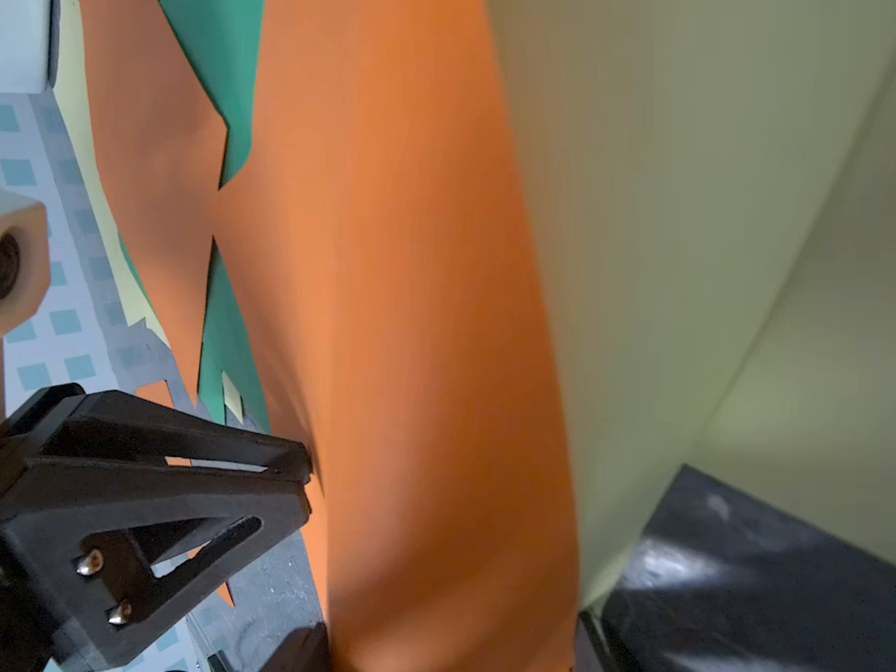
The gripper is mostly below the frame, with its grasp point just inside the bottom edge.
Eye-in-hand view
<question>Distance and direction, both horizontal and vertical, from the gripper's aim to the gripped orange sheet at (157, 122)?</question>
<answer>Left: 13.4 cm, up: 9.8 cm</answer>
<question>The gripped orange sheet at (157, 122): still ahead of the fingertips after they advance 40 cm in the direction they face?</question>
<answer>No</answer>
